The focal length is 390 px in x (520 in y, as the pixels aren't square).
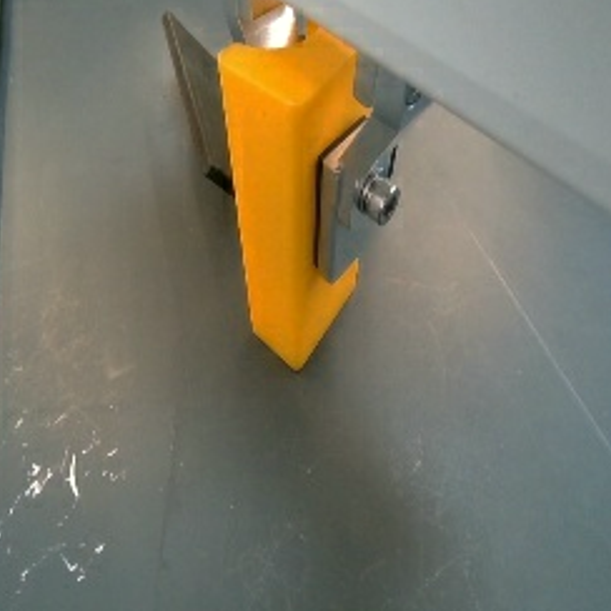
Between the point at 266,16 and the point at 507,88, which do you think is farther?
the point at 266,16

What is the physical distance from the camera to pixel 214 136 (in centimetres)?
20.0

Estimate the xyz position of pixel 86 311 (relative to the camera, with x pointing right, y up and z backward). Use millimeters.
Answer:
(-109, -2, -190)

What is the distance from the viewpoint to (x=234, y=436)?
163mm

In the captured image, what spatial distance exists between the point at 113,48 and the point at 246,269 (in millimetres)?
220

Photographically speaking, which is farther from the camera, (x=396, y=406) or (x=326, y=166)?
(x=396, y=406)

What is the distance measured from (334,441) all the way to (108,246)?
0.143 meters

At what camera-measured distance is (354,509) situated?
0.151 m

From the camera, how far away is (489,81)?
6.4cm

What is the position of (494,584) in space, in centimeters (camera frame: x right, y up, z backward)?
(6.8, -7.5, -14.0)

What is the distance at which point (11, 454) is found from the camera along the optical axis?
0.520 feet

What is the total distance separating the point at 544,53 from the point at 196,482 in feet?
0.488

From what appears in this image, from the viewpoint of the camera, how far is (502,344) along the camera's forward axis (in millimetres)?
183

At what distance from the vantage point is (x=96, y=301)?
0.193 metres

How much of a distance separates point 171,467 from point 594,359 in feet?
0.627

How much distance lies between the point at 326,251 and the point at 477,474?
3.59 inches

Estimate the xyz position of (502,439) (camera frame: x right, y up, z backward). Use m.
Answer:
(0.082, -0.042, -0.164)

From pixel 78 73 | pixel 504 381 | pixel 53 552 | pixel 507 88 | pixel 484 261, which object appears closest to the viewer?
pixel 507 88

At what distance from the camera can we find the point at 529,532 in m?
0.148

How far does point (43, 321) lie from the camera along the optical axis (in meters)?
0.187

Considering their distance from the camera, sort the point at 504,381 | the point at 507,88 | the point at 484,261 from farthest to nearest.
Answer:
the point at 484,261 > the point at 504,381 > the point at 507,88

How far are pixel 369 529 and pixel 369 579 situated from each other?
0.013 meters

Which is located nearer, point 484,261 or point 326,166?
point 326,166
